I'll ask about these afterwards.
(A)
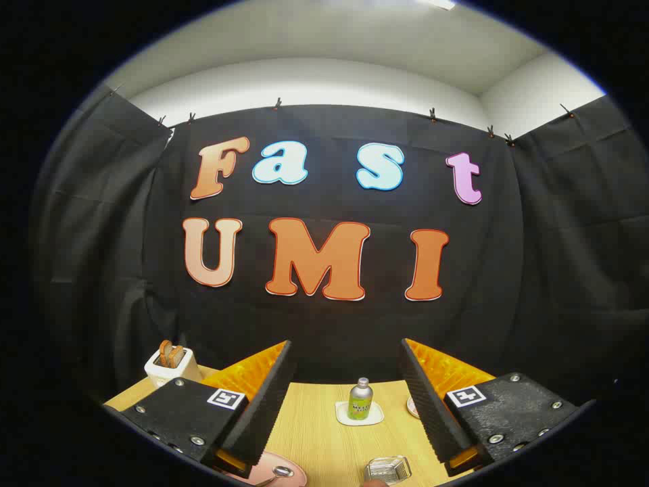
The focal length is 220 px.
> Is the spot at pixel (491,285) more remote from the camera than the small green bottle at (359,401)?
Yes
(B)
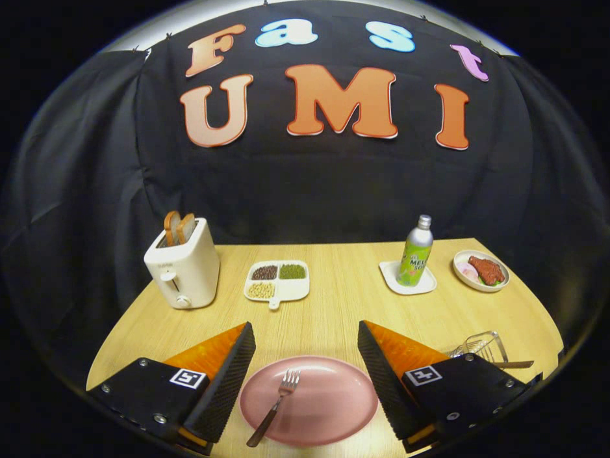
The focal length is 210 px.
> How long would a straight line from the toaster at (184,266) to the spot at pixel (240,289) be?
0.186 meters
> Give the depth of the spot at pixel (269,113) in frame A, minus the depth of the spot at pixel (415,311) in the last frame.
0.487 meters
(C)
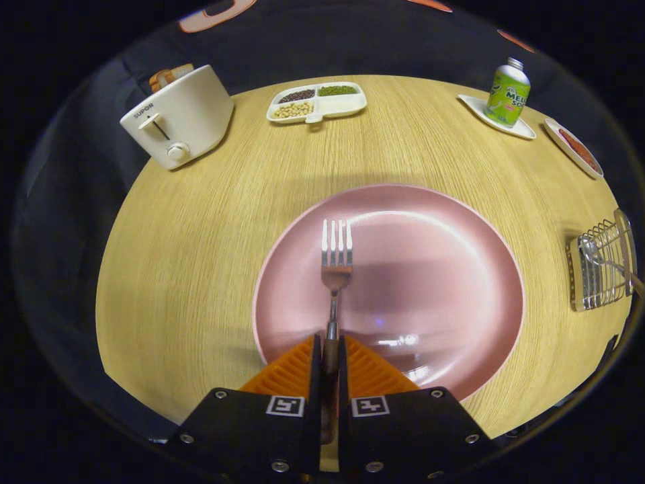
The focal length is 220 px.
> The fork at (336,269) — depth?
0.176 meters
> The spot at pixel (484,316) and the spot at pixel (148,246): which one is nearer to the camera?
The spot at pixel (484,316)
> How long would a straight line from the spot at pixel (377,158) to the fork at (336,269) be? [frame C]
0.163 meters
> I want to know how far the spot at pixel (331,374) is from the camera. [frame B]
0.269 meters
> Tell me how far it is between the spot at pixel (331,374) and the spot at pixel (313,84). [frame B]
0.863 meters
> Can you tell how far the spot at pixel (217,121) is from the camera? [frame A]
0.902 meters
